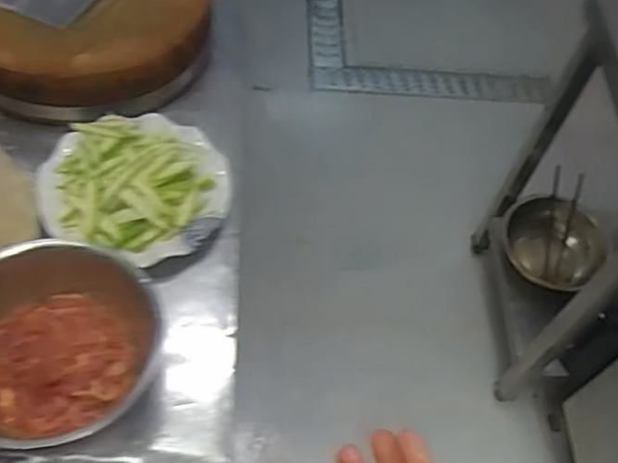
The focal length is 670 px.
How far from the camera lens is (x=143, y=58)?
0.89m

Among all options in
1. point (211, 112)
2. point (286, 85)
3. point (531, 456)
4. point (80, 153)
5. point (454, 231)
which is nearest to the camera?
point (80, 153)

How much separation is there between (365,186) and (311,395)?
592 mm

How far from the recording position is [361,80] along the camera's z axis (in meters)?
2.19

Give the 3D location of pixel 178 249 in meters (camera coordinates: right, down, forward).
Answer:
(-0.152, 0.021, 0.779)

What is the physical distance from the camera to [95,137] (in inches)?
32.67

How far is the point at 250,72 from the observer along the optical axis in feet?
6.68

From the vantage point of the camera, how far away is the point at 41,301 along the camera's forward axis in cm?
72.1

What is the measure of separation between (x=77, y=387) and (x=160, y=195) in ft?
0.81

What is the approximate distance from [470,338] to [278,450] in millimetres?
554

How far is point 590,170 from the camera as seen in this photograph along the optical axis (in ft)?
5.37

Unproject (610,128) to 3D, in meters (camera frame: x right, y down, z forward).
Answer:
(0.733, -0.250, 1.632)

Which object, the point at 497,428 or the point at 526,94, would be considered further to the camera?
the point at 526,94

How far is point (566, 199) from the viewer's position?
1.63m

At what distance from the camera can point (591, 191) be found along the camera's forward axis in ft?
5.54

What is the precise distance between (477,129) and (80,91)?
1.45 meters

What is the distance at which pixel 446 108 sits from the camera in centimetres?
217.3

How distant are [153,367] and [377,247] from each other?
46.64 inches

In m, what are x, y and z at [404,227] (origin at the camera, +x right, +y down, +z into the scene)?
(0.262, -0.011, 1.836)

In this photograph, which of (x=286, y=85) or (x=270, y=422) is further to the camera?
(x=286, y=85)

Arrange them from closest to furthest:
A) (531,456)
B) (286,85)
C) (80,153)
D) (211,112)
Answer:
(80,153) < (211,112) < (531,456) < (286,85)

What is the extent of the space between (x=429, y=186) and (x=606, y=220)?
47.7cm

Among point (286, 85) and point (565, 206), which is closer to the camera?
point (565, 206)
